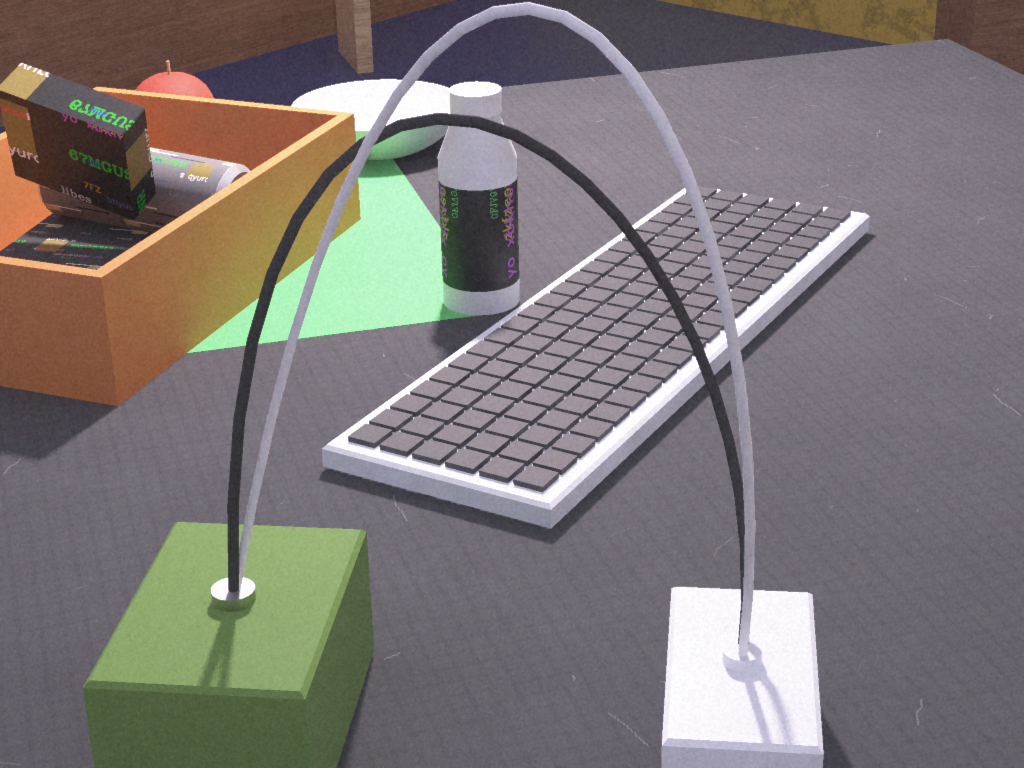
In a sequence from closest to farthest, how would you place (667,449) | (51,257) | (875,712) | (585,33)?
(585,33), (875,712), (667,449), (51,257)

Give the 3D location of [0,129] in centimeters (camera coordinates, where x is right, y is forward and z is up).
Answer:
(-119.3, 413.8, 59.3)

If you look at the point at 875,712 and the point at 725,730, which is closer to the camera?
the point at 725,730

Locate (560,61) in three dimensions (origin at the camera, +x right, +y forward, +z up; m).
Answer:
(0.125, 4.564, 0.829)

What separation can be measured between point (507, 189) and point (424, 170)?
277mm

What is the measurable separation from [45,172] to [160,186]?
69mm

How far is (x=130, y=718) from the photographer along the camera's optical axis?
62.7cm

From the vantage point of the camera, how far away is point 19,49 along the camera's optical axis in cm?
413.4

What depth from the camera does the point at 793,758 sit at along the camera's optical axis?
0.610m

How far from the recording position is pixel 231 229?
3.426 feet

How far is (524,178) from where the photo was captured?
4.190 feet

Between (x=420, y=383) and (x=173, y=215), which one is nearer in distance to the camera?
(x=420, y=383)

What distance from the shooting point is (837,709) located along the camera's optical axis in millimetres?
702

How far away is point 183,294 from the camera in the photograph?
1.004 meters

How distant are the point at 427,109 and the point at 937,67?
0.454 m

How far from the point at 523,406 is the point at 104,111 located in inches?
12.64

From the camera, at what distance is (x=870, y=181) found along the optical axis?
1.257 meters
